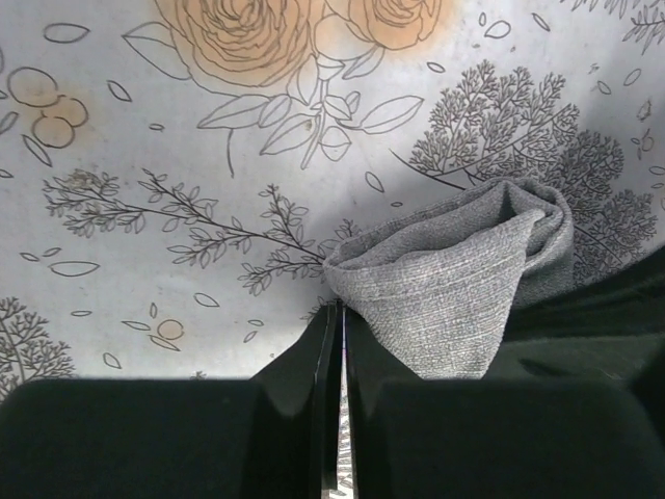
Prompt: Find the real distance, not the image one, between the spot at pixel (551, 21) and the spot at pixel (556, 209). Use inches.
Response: about 2.3 in

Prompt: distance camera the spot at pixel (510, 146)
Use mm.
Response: about 147 mm

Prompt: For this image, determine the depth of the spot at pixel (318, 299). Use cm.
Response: about 14.9 cm

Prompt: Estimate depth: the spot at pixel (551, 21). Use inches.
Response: about 5.2 in

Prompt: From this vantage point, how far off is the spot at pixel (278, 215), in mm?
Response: about 132 mm

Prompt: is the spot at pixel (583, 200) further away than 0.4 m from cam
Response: no

